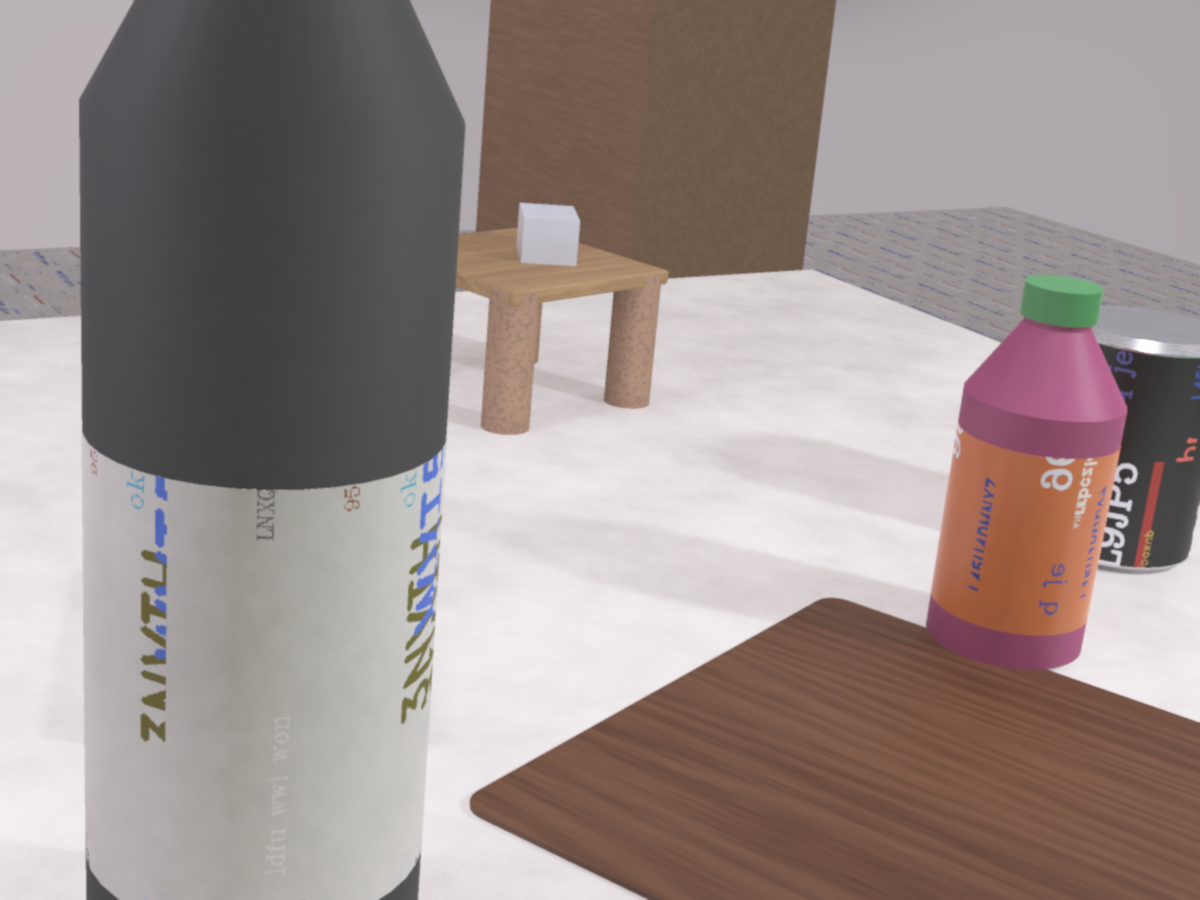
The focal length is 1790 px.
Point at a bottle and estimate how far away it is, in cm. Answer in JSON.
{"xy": [1029, 487], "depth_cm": 68.3}
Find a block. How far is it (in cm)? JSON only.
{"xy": [548, 234], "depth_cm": 96.4}
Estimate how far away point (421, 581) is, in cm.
43.5
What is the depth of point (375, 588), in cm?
42.0
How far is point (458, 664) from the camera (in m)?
0.673
